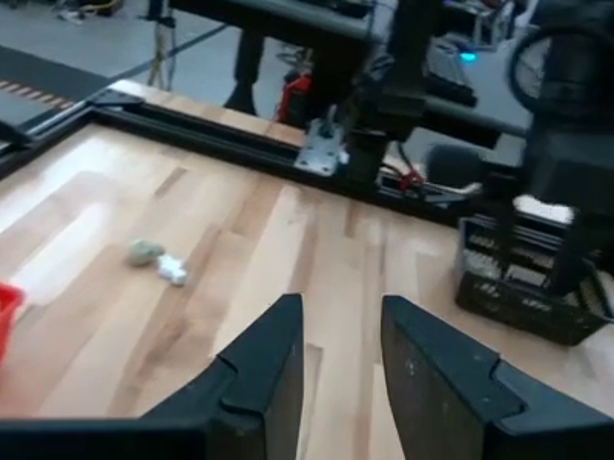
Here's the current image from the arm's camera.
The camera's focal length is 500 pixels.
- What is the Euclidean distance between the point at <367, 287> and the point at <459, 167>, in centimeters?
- Approximately 18.9 centimeters.
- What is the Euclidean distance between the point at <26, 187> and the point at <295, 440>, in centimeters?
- Approximately 51.2 centimeters.
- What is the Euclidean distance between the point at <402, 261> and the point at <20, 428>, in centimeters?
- Approximately 54.5 centimeters.
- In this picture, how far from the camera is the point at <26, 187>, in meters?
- That's 0.503 meters.
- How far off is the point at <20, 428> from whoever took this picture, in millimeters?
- Maybe 35 millimeters.
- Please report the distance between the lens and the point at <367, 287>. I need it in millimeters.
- Approximately 507 millimeters.
